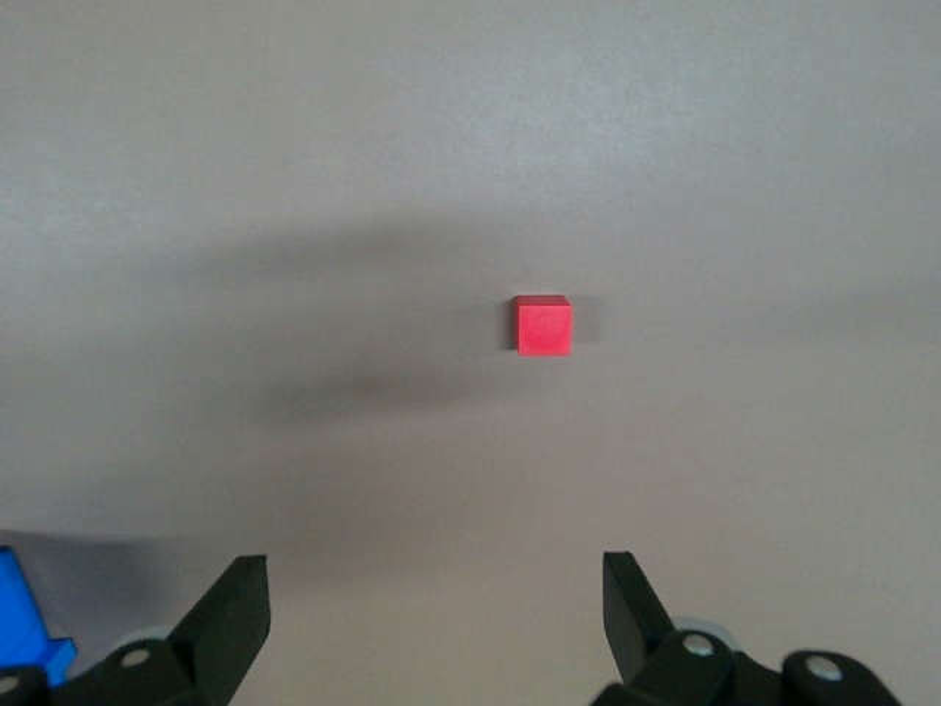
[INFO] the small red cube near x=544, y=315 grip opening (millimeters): 37
